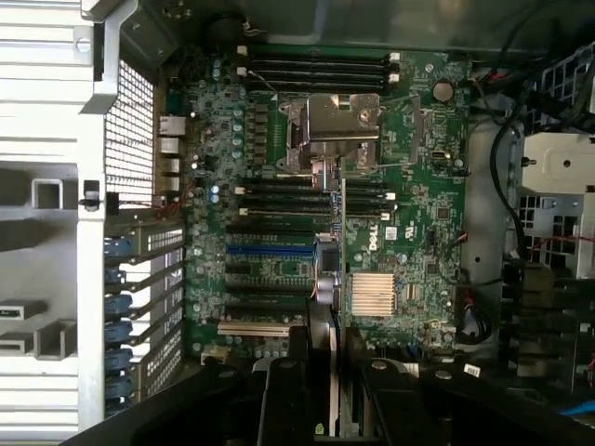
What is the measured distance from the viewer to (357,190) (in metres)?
0.367

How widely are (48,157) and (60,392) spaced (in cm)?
25.9

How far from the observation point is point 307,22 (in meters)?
0.325

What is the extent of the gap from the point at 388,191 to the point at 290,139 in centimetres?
11.0

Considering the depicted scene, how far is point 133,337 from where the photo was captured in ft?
0.885

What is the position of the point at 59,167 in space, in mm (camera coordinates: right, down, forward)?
(-253, -64, 387)

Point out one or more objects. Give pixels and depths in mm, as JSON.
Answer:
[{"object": "finned heatsink", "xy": [374, 295], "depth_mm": 372}, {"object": "motherboard", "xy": [409, 185], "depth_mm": 370}]

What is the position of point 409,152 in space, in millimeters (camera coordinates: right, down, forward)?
(113, -75, 367)

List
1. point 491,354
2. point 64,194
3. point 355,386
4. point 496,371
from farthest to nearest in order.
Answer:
1. point 491,354
2. point 64,194
3. point 496,371
4. point 355,386

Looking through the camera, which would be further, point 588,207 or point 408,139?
point 408,139

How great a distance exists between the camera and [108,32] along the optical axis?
231mm

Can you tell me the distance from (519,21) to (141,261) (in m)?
0.362

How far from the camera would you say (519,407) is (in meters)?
0.085

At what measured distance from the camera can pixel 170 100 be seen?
1.169ft

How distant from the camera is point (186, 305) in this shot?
37.9cm

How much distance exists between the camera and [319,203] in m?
0.368

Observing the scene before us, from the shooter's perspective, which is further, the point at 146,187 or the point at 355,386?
the point at 146,187

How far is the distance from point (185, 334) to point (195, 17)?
30.3cm
